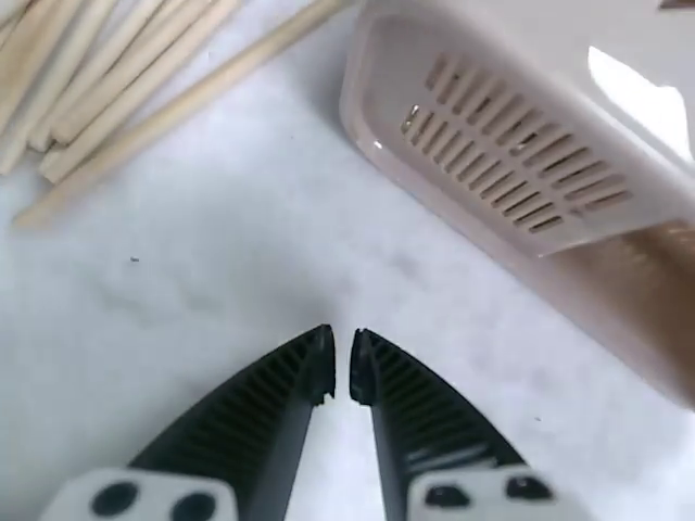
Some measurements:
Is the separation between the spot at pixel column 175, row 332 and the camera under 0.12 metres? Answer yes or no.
no
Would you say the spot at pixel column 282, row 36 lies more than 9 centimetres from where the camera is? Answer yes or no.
yes
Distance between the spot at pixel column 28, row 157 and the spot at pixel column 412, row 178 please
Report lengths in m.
Around 0.125 metres.
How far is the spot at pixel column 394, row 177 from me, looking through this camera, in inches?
Depth: 6.7 inches.
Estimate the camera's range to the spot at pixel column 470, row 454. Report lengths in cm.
Somewhere near 8.7 centimetres.
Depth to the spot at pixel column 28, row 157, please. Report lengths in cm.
Maybe 15.7 centimetres.
